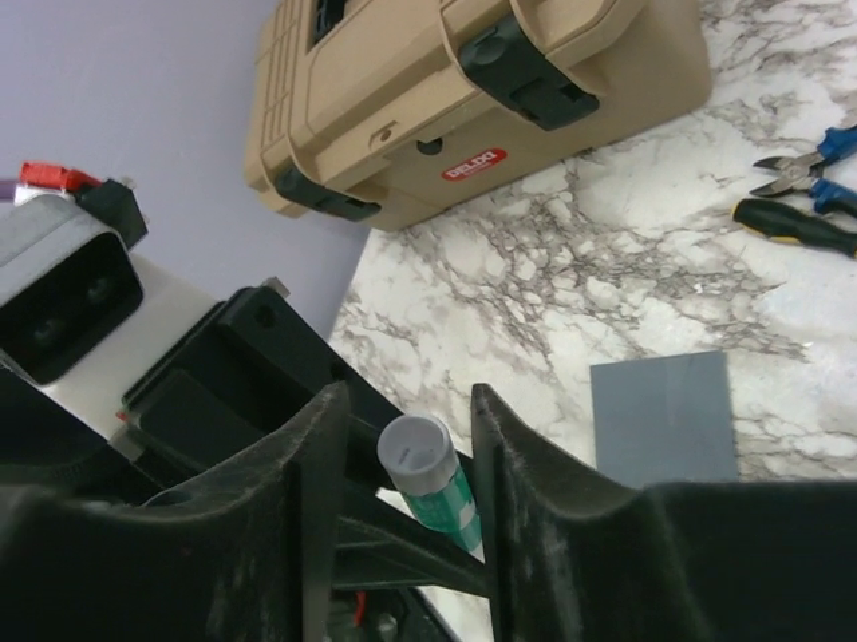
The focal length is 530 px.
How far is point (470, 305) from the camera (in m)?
0.587
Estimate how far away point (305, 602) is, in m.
0.092
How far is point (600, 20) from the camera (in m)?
0.309
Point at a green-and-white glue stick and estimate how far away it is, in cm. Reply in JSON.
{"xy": [418, 455], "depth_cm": 14.1}
